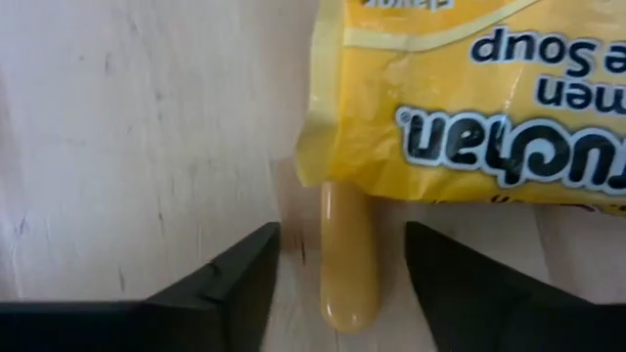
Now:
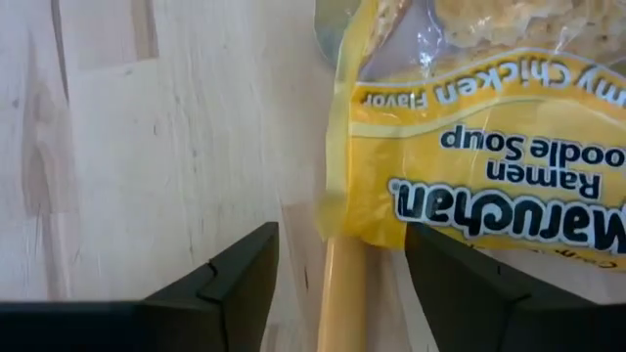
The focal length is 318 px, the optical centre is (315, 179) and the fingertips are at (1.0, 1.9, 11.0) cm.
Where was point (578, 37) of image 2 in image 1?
out of view
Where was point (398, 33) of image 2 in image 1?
out of view
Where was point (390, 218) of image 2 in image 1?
[397, 158]
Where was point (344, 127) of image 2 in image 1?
[337, 34]
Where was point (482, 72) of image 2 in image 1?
out of view
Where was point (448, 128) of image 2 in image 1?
[483, 34]
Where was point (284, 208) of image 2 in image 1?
[272, 163]
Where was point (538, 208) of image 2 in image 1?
[609, 146]
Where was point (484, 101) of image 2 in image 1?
out of view
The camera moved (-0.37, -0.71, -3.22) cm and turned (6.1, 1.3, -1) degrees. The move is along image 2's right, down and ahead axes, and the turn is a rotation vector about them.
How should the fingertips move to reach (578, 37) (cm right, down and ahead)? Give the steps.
In image 1: out of view, so can't triangulate
Depth by eye ≈ 10.6 cm
Right of the camera = (x - centre x) · depth / focal length = (578 - 315) · 10.6 / 318 = 8.8 cm
Down from the camera = (y - centre y) · depth / focal length = (37 - 179) · 10.6 / 318 = -4.7 cm
Offset = (right, down, depth) - fingertips = (8.8, -4.7, 10.6) - (1.0, 1.9, 11.0) = (7.8, -6.6, -0.4) cm
Would the fingertips close on that exact spot? no
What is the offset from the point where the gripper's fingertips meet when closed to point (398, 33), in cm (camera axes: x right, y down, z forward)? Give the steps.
In image 1: out of view, so can't triangulate
Depth by eye ≈ 11.5 cm
Right of the camera = (x - centre x) · depth / focal length = (398 - 315) · 11.5 / 318 = 3.0 cm
Down from the camera = (y - centre y) · depth / focal length = (33 - 179) · 11.5 / 318 = -5.3 cm
Offset = (right, down, depth) - fingertips = (3.0, -5.3, 11.5) - (1.0, 1.9, 11.0) = (2.0, -7.2, 0.5) cm
Would the fingertips close on that exact spot? no
